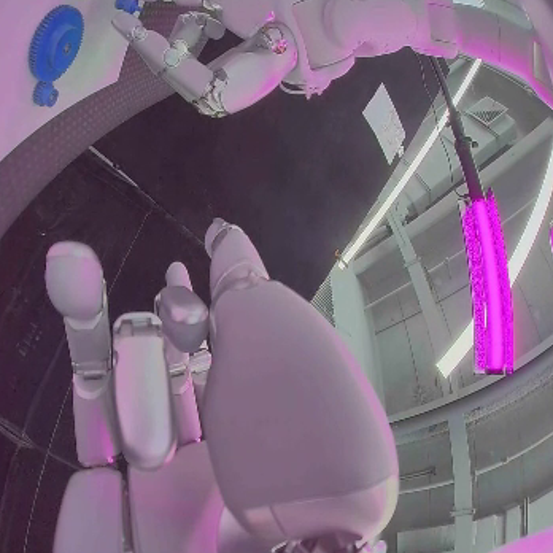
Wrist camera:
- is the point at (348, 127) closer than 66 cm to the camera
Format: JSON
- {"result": false}
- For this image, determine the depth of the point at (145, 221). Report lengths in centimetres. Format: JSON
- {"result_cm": 74.5}
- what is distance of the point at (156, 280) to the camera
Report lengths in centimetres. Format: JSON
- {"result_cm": 72.1}
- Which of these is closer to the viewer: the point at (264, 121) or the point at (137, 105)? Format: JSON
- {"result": "point at (137, 105)"}
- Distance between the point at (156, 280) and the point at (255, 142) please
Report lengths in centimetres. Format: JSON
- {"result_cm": 60.6}
